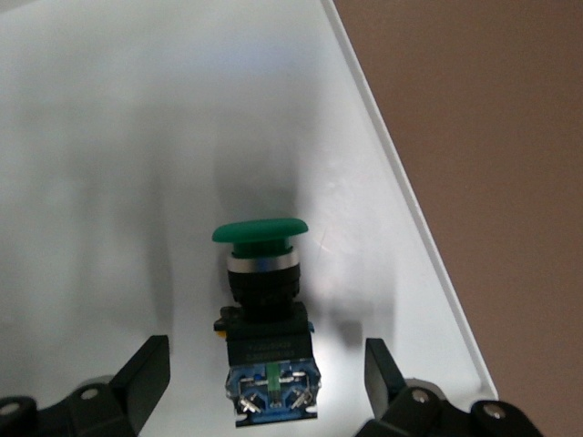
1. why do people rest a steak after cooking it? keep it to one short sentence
resting helps the meat hold on to its juices when you cut it.
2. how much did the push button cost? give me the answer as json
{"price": null, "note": "can't tell the price from the photo"}
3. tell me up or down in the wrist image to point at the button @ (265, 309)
Up
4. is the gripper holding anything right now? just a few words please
no, nothing held
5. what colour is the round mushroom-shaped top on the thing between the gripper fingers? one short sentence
the round top is green.
